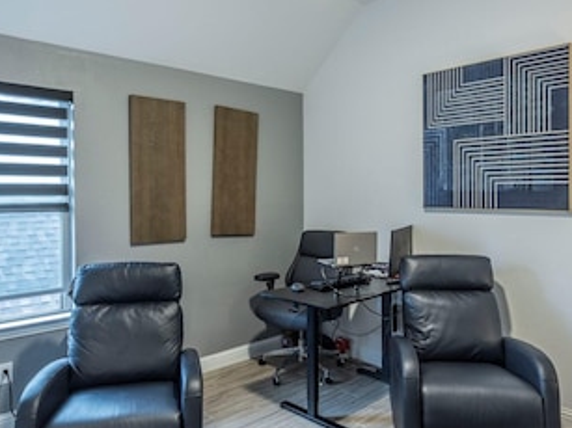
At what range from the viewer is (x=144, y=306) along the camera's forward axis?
2.70 metres

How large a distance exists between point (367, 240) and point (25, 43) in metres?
2.61

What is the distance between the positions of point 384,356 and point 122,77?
292 cm

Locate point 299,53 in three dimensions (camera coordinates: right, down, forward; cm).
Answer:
(13, -145, 403)

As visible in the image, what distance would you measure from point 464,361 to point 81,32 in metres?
3.22

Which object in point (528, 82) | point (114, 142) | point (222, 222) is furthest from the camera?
point (222, 222)

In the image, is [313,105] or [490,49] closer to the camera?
[490,49]

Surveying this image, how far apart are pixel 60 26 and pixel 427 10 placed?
2.59 m

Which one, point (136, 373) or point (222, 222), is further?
point (222, 222)

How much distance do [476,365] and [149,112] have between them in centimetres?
282

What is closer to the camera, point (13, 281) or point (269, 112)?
point (13, 281)

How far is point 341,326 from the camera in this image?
4106mm

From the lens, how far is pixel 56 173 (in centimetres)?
316

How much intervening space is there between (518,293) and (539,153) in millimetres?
928

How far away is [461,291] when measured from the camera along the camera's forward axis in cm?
290

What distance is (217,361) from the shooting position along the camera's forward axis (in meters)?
3.89

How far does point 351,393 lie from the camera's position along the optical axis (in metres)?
3.42

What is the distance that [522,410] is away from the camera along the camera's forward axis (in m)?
2.18

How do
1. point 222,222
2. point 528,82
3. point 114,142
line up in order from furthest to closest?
point 222,222 > point 114,142 > point 528,82

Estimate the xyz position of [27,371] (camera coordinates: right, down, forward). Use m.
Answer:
(-1.63, 0.99, 3.02)

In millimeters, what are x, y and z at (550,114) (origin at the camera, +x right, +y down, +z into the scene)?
(1654, -623, 2737)

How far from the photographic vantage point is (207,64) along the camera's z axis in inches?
146

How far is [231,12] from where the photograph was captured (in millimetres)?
3413
